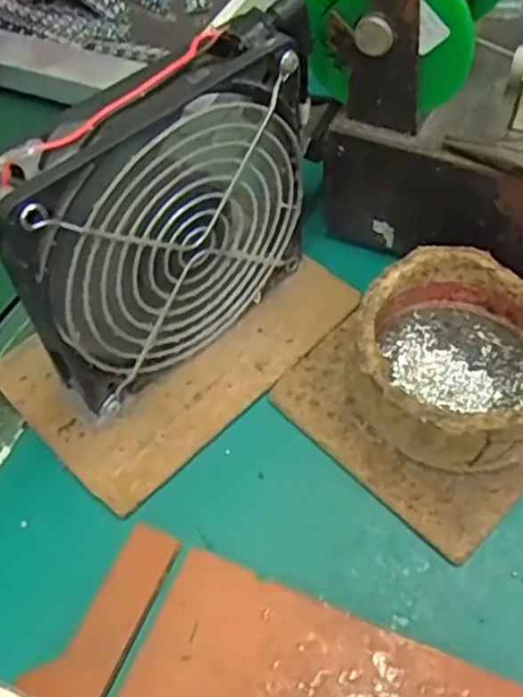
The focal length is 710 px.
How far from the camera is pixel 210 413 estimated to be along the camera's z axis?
0.296 meters

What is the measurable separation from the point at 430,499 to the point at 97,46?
355 millimetres

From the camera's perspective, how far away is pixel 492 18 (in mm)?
332

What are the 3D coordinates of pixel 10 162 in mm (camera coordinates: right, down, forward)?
(-76, -56, 213)

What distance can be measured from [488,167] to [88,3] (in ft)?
1.119

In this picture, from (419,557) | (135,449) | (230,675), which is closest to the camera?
(230,675)

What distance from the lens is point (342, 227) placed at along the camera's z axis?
0.341m

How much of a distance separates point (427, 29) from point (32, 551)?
240 millimetres

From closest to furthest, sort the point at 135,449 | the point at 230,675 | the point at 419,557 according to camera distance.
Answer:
1. the point at 230,675
2. the point at 419,557
3. the point at 135,449

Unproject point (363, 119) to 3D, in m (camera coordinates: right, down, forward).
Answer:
(0.043, -0.096, 0.293)

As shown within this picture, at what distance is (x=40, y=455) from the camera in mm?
291

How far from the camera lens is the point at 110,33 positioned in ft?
1.498

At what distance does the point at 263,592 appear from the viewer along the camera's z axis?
0.825 feet

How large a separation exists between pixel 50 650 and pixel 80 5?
1.379 feet

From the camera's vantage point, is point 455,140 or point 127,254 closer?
point 127,254

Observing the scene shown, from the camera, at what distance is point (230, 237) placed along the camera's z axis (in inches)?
11.04

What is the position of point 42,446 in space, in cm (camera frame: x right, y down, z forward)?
(-8.9, 3.9, 29.3)

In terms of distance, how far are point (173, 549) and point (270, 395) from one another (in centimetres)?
7.4

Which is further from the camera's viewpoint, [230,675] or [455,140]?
[455,140]

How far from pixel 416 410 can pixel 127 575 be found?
0.118 m

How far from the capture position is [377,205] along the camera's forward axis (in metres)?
0.320

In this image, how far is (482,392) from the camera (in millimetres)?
288
